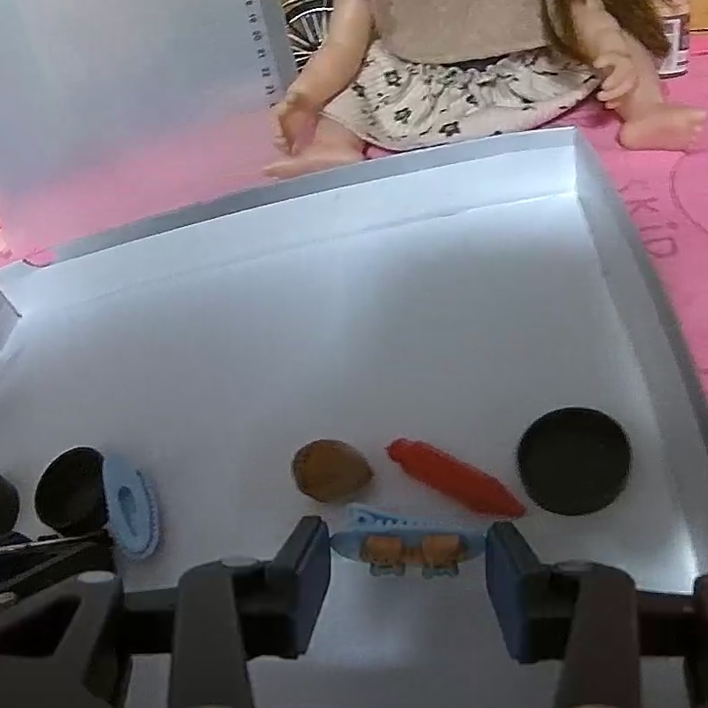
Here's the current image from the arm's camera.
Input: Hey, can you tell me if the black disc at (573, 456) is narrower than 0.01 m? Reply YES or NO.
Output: NO
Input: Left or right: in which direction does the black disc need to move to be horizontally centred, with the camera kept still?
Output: left
